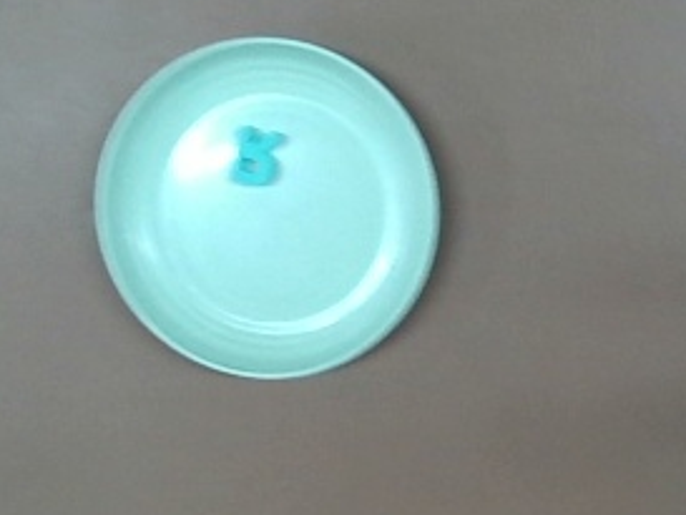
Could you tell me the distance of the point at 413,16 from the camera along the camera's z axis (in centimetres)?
58.9

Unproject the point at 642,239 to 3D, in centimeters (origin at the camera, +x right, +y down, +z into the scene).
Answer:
(18.5, -1.1, 59.1)

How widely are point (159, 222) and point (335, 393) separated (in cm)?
15.0

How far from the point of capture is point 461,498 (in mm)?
615

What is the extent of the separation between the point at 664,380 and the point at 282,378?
0.239 meters

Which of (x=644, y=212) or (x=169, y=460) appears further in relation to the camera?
(x=169, y=460)

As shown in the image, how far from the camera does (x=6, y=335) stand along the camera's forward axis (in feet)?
2.058

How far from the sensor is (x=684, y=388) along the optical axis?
0.598 metres

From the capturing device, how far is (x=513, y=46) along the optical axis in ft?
1.924

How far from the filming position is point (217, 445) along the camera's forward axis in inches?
24.57

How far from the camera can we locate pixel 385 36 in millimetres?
592

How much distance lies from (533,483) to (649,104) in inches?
9.75

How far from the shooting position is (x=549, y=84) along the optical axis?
0.587 meters

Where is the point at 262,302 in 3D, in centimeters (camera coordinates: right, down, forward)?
(-4.8, 2.9, 60.6)

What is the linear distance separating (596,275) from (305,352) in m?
0.186

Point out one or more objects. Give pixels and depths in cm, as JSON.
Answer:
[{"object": "green plate", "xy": [370, 260], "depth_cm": 59.6}]
